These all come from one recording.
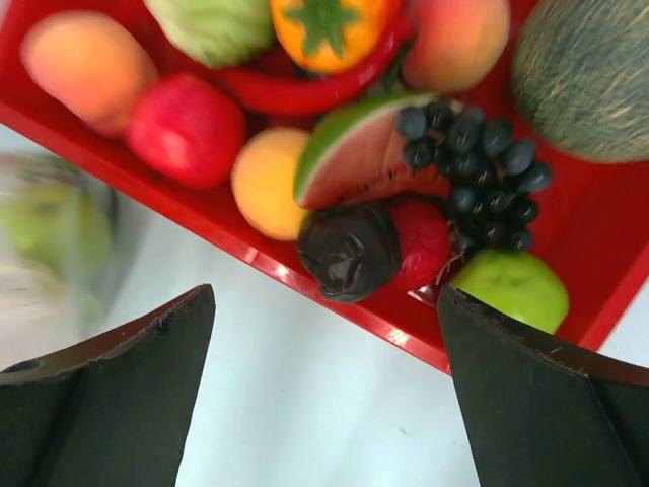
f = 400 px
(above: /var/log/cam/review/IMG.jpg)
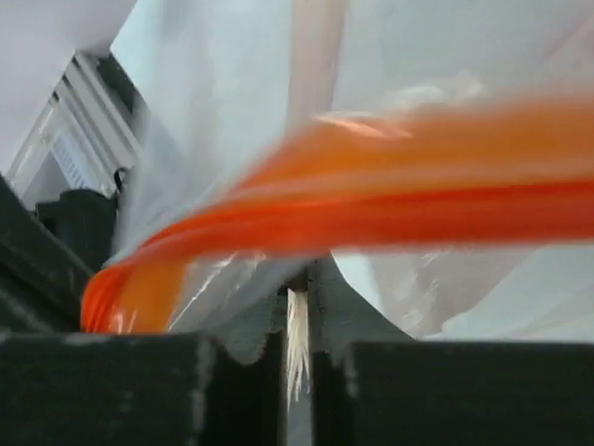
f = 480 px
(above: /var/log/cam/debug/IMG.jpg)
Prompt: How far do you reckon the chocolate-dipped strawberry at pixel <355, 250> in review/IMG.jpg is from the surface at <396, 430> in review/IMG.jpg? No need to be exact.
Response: Best guess: 213 millimetres.

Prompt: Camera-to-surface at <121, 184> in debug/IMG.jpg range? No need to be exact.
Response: I'd estimate 569 millimetres.

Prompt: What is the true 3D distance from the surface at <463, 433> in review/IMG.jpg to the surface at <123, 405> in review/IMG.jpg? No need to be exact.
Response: They're about 331 millimetres apart.

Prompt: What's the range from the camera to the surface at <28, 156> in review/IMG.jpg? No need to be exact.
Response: 328 millimetres.

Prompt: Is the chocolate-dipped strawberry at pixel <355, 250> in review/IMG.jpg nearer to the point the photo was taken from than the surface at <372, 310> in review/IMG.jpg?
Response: yes

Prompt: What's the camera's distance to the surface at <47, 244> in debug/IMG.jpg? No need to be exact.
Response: I'd say 73 millimetres.

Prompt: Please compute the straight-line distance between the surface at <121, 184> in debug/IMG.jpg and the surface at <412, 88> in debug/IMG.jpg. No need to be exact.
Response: It comes to 360 millimetres.

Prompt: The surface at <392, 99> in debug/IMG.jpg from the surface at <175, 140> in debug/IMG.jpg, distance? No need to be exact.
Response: I'd say 254 millimetres.

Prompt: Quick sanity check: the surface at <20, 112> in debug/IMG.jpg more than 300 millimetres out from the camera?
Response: yes

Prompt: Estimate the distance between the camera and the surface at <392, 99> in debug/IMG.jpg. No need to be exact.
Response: The surface at <392, 99> in debug/IMG.jpg sits about 394 millimetres away.

